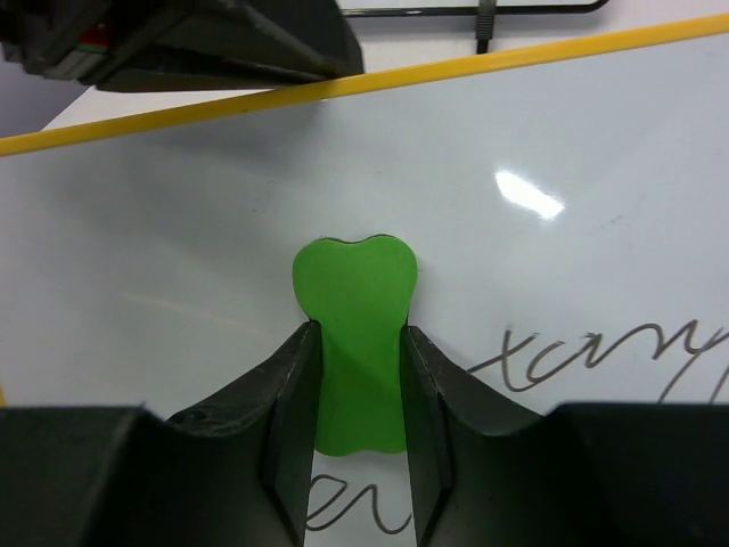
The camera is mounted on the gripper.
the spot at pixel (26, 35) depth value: 10cm
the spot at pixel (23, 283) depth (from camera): 15cm
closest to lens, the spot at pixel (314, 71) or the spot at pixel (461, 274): the spot at pixel (314, 71)
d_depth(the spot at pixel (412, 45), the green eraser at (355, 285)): 23cm
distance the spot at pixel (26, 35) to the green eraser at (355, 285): 10cm
